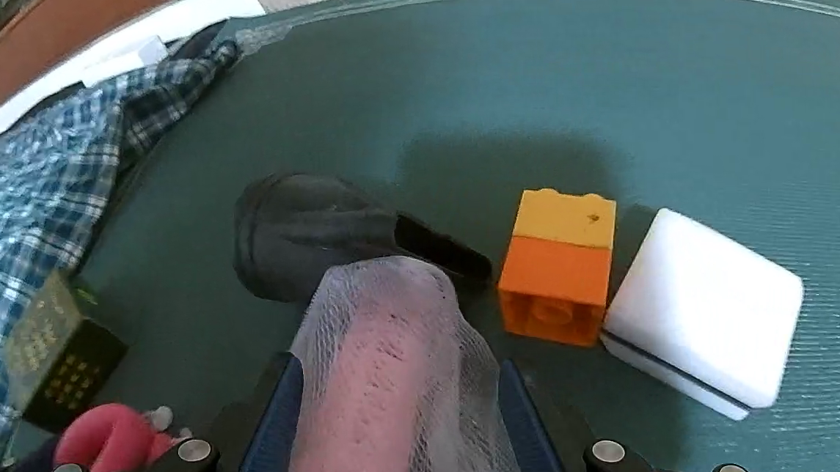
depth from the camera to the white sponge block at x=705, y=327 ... 10.5 cm.
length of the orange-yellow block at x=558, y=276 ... 4.8 cm.
